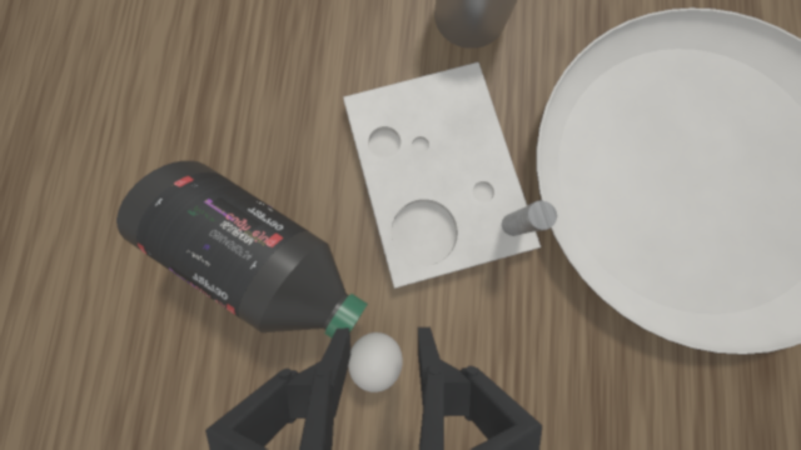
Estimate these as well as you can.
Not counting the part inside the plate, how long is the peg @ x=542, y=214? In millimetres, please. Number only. 46
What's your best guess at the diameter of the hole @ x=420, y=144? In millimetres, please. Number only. 14
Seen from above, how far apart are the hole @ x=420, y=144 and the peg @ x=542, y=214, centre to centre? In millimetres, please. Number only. 93
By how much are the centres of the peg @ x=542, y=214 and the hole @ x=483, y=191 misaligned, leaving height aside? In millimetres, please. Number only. 33
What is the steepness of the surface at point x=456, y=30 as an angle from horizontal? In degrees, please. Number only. 88
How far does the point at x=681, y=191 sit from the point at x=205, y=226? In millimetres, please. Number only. 337
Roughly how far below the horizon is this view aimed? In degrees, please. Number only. 83
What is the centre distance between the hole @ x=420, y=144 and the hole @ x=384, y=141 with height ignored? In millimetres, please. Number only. 28
